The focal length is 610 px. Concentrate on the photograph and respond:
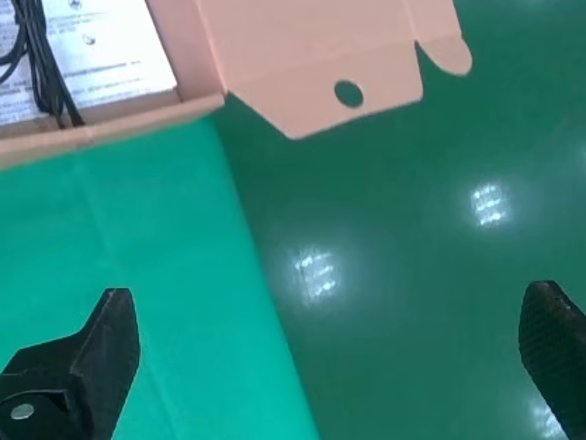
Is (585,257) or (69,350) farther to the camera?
(585,257)

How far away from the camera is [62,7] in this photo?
41.0cm

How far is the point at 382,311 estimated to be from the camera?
0.53m

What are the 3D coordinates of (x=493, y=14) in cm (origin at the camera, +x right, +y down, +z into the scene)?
(22.2, -22.5, 69.7)

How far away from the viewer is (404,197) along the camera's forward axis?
0.57 meters

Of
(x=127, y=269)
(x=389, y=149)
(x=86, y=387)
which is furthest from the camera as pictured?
(x=389, y=149)

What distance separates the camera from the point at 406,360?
0.54 metres

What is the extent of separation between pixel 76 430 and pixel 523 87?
70.8 centimetres

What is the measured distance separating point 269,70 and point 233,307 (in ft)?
0.55

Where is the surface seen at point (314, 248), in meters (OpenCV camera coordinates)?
(0.017, 0.023, 0.496)

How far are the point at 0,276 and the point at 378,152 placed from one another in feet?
1.09

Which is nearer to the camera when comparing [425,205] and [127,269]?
[127,269]

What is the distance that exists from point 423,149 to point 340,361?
0.23 meters

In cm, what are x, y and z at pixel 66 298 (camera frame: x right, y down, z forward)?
(-14.0, 4.9, 37.6)

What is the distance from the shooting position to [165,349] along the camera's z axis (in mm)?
407

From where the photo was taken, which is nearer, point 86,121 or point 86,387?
point 86,387

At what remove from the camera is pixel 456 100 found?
0.63 meters

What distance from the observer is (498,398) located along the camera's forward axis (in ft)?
1.97

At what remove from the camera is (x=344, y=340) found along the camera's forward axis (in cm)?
49.9

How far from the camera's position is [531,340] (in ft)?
0.47

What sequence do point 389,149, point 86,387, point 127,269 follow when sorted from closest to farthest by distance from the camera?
point 86,387, point 127,269, point 389,149

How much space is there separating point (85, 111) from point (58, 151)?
0.04 m

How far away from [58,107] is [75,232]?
0.262ft
